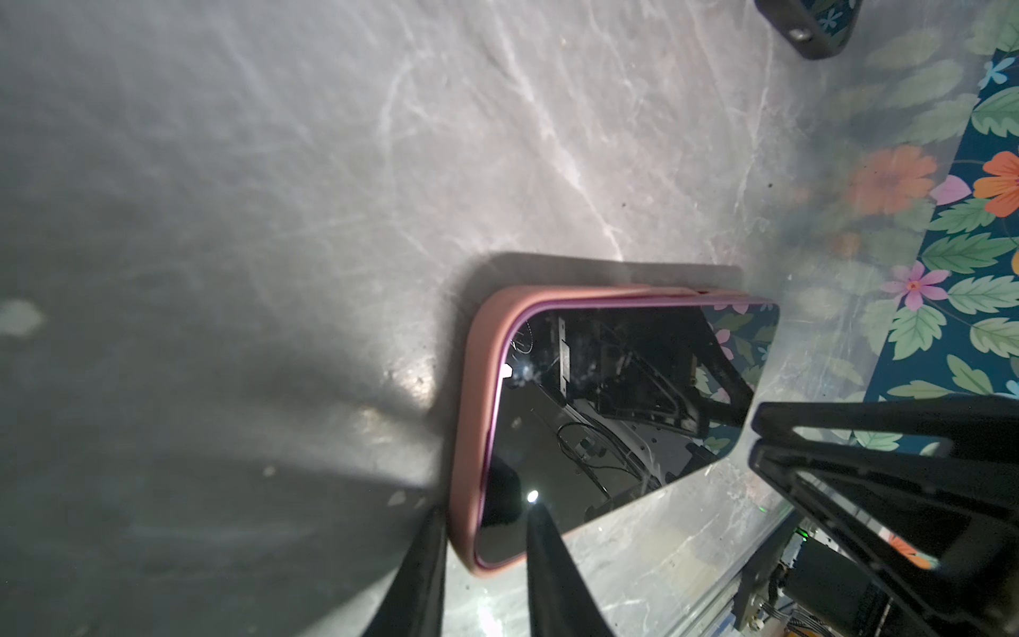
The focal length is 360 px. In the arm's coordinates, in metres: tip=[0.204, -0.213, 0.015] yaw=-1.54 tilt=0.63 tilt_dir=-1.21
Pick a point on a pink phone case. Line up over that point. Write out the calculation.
Pink phone case: pixel (515, 303)
Going straight down, the gripper lands at: (486, 528)
Error right in the image ≈ 0.007 m
Error up in the image ≈ 0.057 m
Image right, in the arm's axes = (cos(yaw), sin(yaw)) = (cos(-1.54), sin(-1.54)) = (0.031, -1.000)
Image up, in the arm's axes = (-sin(yaw), cos(yaw)) = (1.000, 0.031)
Move = error right · image right + error up · image up = 0.007 · (0.031, -1.000) + 0.057 · (1.000, 0.031) = (0.057, -0.005) m
Target = tip + move = (0.204, -0.213) + (0.057, -0.005) = (0.261, -0.218) m
Distance to move = √(0.057² + (-0.005)²) = 0.057 m
Lined up already (within 0.02 m)? 0.057 ≥ 0.02, so no
